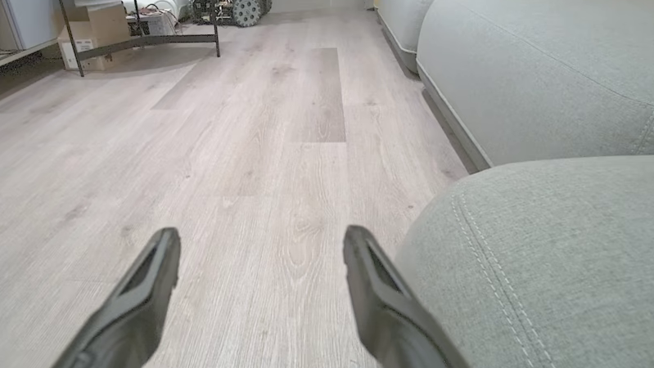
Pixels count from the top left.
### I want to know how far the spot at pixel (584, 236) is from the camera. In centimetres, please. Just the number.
29.2

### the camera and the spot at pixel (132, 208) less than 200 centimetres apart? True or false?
True.

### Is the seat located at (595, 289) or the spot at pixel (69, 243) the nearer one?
seat located at (595, 289)

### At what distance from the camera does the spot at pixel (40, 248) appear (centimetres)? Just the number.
80.9

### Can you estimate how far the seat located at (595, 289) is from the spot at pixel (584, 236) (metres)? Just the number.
0.047

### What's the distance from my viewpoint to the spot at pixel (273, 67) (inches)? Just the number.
79.1

